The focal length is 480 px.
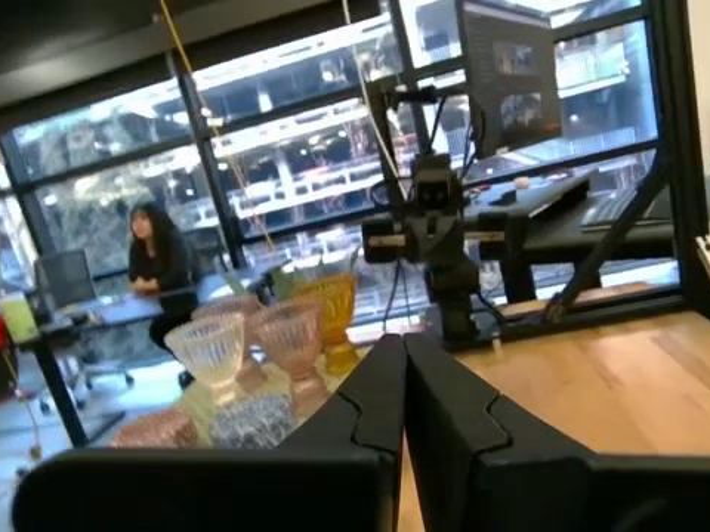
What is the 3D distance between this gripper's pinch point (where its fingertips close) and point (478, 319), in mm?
750

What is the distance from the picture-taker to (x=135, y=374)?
369.3cm

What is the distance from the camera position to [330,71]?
3249 mm

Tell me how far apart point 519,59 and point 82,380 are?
357.5cm

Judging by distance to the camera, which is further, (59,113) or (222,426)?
(59,113)

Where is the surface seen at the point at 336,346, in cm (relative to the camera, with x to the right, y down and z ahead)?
(-1.8, 8.0, 47.6)

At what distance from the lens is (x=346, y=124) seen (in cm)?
331.2

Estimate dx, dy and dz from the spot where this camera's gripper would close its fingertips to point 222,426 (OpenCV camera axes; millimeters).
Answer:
(-103, 92, 224)

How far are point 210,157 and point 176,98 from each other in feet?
1.53

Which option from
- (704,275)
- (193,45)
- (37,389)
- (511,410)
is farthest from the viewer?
(37,389)

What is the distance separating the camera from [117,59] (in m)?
3.18

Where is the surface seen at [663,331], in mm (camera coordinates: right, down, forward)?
(443, 95, 682)

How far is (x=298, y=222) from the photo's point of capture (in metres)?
3.48

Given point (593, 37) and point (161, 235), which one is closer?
point (161, 235)

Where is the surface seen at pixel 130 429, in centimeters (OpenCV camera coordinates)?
(-17.3, 12.6, 36.6)

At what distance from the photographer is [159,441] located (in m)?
0.34

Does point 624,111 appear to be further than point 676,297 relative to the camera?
Yes

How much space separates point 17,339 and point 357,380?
2632 millimetres

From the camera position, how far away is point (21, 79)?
3.25 m

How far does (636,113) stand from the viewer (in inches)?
117.93

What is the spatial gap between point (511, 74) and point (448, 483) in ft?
4.41

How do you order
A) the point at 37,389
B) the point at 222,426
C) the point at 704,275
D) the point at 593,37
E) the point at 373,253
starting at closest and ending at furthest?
the point at 222,426 → the point at 373,253 → the point at 704,275 → the point at 593,37 → the point at 37,389

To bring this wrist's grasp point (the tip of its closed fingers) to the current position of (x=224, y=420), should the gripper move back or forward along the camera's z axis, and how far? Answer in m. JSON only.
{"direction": "forward", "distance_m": 0.230}

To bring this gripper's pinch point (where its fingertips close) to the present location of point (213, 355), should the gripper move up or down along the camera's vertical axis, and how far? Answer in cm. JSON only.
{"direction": "down", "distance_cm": 5.5}

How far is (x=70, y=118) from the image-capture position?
3.48 metres

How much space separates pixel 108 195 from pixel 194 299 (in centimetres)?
198.4

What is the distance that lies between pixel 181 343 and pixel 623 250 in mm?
879
